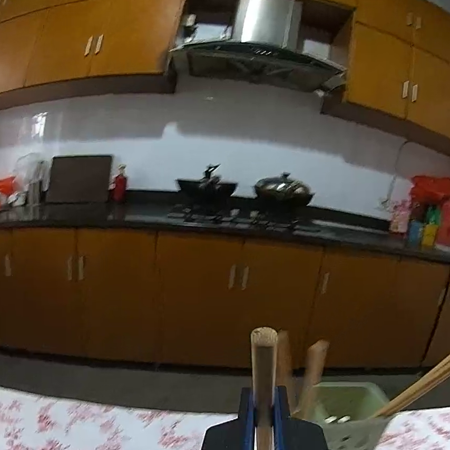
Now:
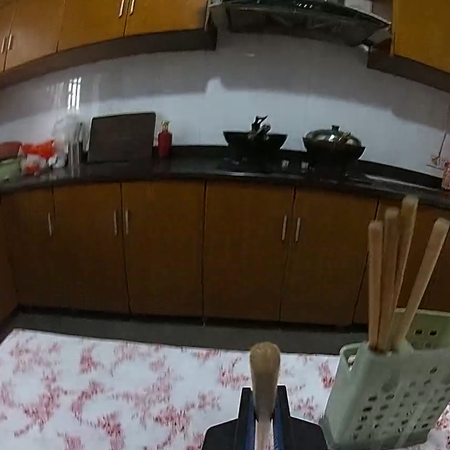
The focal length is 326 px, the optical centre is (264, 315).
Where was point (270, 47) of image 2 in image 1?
[227, 92]
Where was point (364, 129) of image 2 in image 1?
[316, 173]
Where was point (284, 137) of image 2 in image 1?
[234, 185]
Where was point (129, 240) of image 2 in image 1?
[83, 285]
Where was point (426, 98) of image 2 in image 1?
[377, 142]
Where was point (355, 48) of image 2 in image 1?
[311, 93]
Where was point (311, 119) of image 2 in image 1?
[263, 164]
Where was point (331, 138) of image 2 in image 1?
[280, 186]
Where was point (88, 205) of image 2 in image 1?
[44, 249]
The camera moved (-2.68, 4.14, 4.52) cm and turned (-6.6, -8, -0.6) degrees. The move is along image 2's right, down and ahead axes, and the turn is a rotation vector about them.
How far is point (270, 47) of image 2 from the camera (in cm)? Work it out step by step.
Same point in image 1: (227, 92)
Lens distortion: too large to triangulate
Estimated depth: about 138.8 cm
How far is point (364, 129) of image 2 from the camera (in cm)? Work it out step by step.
Same point in image 1: (316, 173)
Lens distortion: too large to triangulate
Estimated depth: about 164.4 cm
